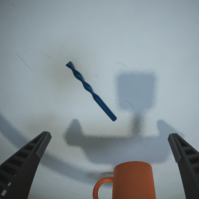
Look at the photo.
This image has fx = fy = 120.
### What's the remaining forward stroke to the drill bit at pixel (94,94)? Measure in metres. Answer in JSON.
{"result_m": 0.051}

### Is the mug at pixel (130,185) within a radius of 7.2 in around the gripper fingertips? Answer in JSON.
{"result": true}

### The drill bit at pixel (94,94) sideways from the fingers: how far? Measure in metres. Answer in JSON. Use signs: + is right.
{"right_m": -0.018}

